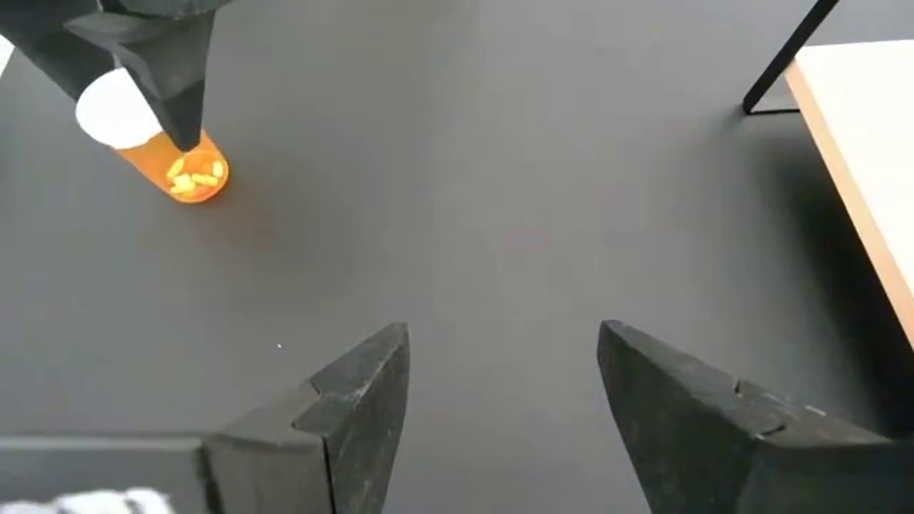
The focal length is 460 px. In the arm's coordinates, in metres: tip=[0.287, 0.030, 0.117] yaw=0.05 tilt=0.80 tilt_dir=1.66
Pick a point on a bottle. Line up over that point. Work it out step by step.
Bottle: pixel (189, 173)
Going straight down, the gripper lands at: (493, 408)
Error right in the image ≈ -0.166 m
Error up in the image ≈ 0.122 m
Image right, in the arm's axes = (cos(yaw), sin(yaw)) = (cos(0.05), sin(0.05)) = (0.999, 0.050)
Image up, in the arm's axes = (-sin(yaw), cos(yaw)) = (-0.050, 0.999)
Move = error right × image right + error up × image up = -0.166 × (0.999, 0.050) + 0.122 × (-0.050, 0.999) = (-0.172, 0.114) m
Goal = tip + move = (0.287, 0.030) + (-0.172, 0.114) = (0.115, 0.144) m
Length of the move = √((-0.172)² + 0.114²) = 0.206 m
Already lined up (within 0.02 m)? 0.206 ≥ 0.02, so no
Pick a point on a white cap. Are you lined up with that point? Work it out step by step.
White cap: pixel (116, 116)
Going straight down, the gripper lands at: (493, 408)
Error right in the image ≈ -0.180 m
Error up in the image ≈ 0.126 m
Image right, in the arm's axes = (cos(yaw), sin(yaw)) = (cos(0.05), sin(0.05)) = (0.999, 0.050)
Image up, in the arm's axes = (-sin(yaw), cos(yaw)) = (-0.050, 0.999)
Move = error right × image right + error up × image up = -0.180 × (0.999, 0.050) + 0.126 × (-0.050, 0.999) = (-0.186, 0.117) m
Goal = tip + move = (0.287, 0.030) + (-0.186, 0.117) = (0.101, 0.147) m
Length of the move = √((-0.186)² + 0.117²) = 0.220 m
Lined up (within 0.02 m)? 0.220 ≥ 0.02, so no
